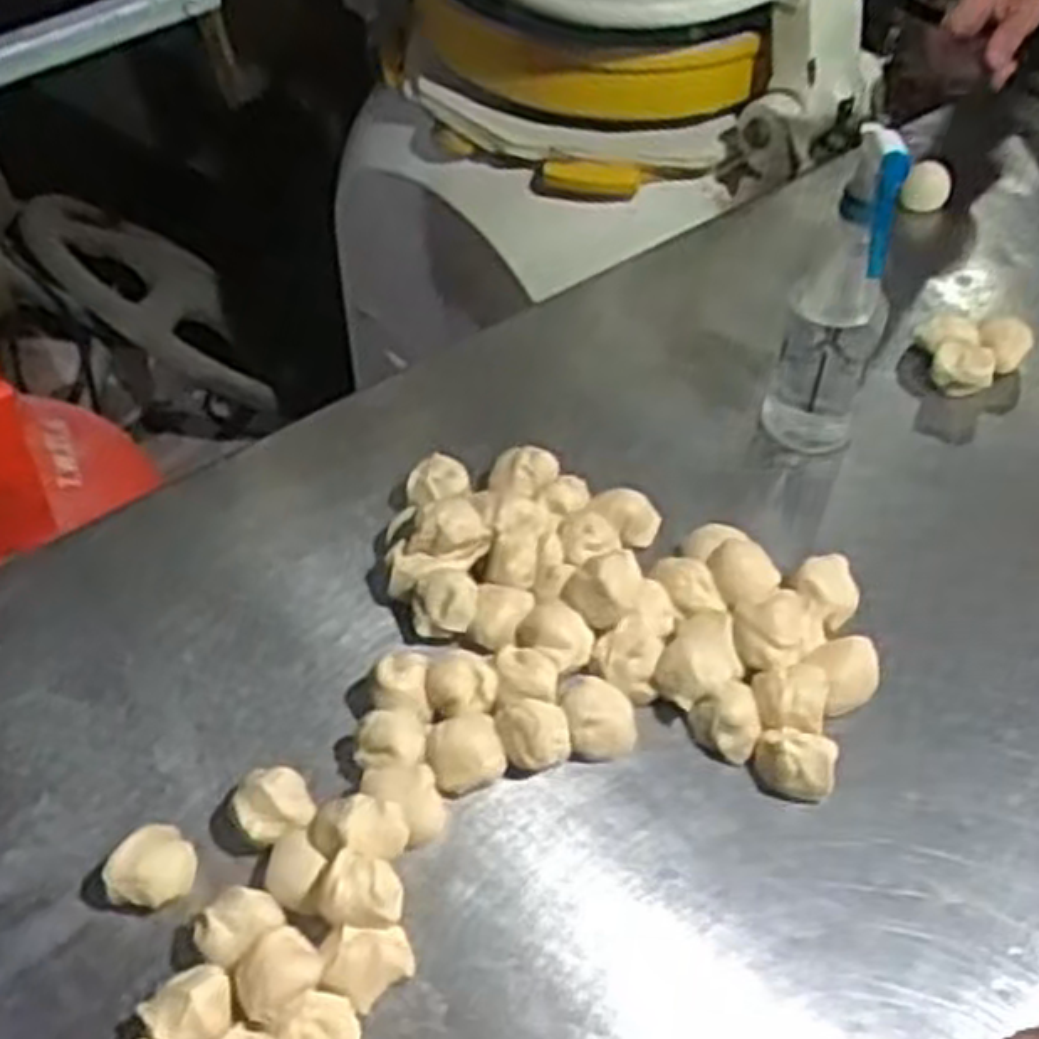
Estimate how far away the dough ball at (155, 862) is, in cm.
68.0
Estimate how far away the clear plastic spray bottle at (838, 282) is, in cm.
85.4
